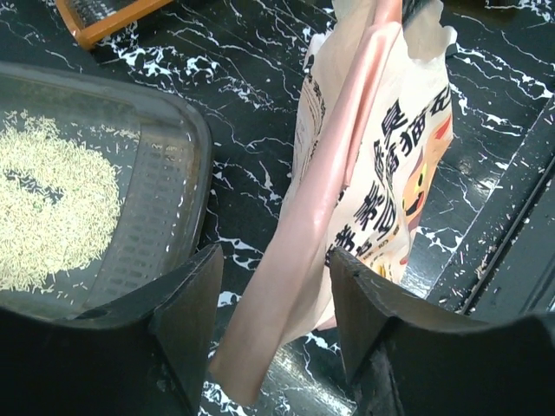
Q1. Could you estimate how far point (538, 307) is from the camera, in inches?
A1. ~13.4 in

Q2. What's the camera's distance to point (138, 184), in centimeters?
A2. ~31.7 cm

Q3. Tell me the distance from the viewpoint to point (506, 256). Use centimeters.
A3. ~35.4 cm

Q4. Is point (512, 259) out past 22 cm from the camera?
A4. Yes

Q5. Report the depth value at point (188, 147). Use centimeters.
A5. ~31.5 cm

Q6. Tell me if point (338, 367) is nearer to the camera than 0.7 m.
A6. Yes

